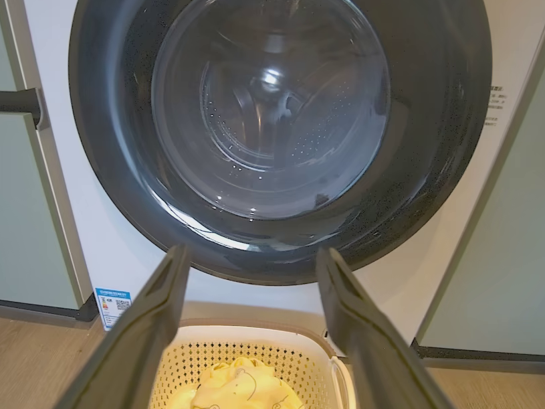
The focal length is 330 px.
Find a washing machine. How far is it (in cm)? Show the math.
Position in the image: (281, 107)
Endpoints: (58, 157), (495, 157)
Size in pixels = 495 − 58 = 437 px
Actual size ≈ 59.5 cm
Distance = focal length × actual size ÷ size in pixels = 330 × 59.5 ÷ 437 = 44.9 cm
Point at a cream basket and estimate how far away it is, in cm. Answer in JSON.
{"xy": [209, 343], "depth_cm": 55.8}
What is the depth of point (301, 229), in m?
0.47
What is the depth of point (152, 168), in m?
0.46
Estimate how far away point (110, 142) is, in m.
0.43
